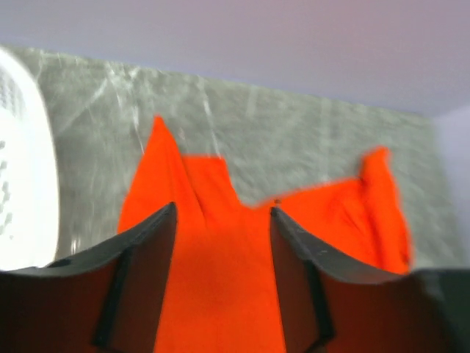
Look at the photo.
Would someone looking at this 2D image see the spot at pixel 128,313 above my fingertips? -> no
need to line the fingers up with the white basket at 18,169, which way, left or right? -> left
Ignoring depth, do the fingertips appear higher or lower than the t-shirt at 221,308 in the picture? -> higher
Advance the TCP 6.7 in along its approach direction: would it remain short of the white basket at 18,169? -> no
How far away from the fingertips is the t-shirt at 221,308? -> 242 mm
